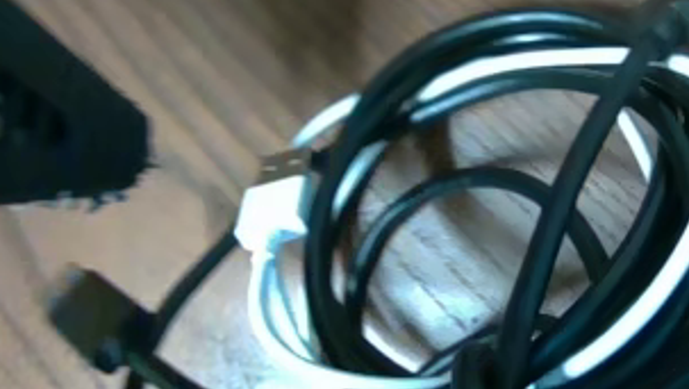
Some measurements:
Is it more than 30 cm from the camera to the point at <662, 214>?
No
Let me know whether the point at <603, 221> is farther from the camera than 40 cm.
No
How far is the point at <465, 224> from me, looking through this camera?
17.4 cm
